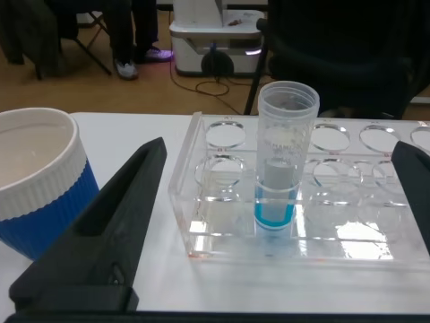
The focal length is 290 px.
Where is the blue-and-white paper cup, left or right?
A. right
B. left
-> B.
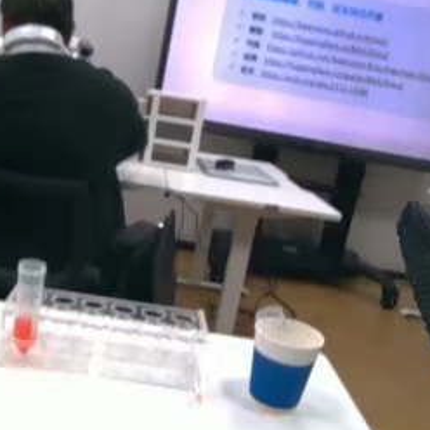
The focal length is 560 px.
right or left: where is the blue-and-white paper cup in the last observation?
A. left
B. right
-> B.
